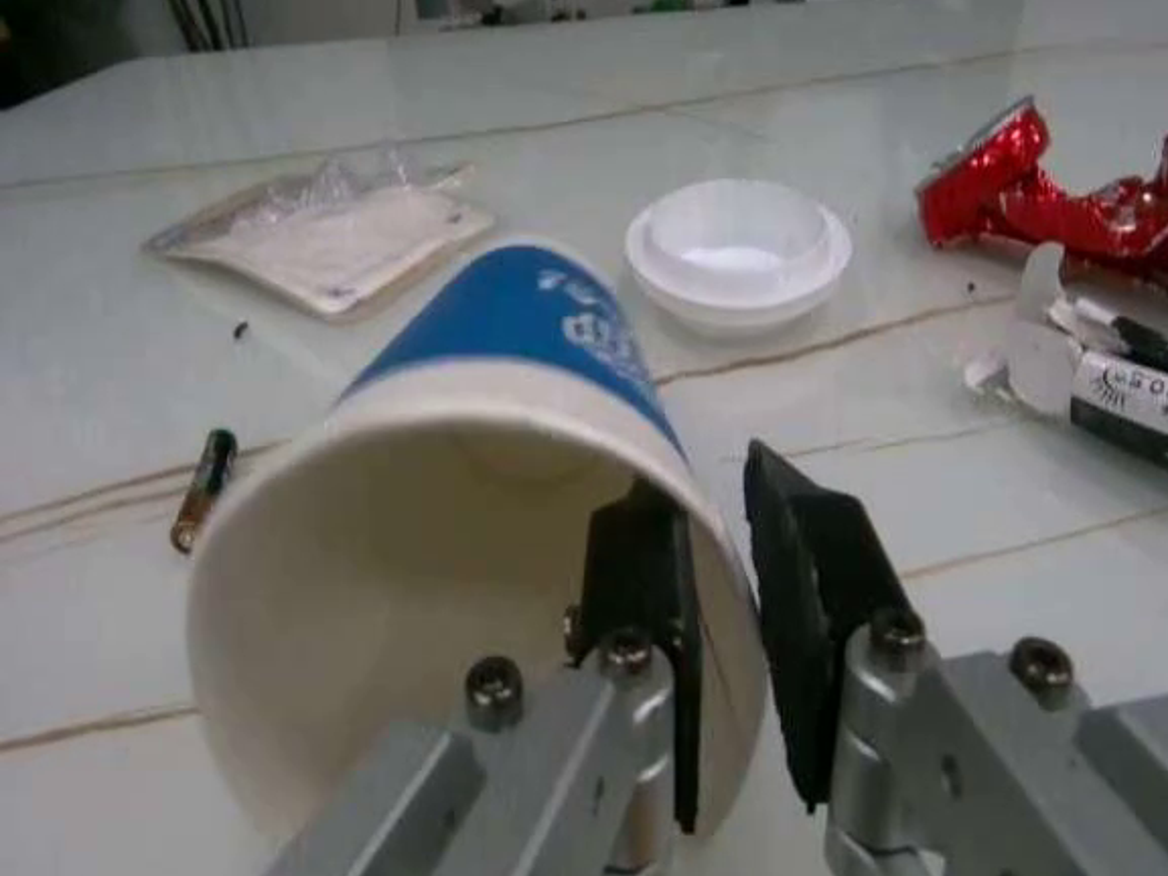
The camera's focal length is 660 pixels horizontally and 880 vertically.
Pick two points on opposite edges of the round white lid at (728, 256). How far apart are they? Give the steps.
Real size ~ 8.8 cm
Edge pixels: (625, 256), (850, 256)
Size in the image = 850 - 625 = 225 px
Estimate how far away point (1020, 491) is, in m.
0.182
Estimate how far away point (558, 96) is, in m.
0.498
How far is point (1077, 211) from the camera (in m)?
0.243
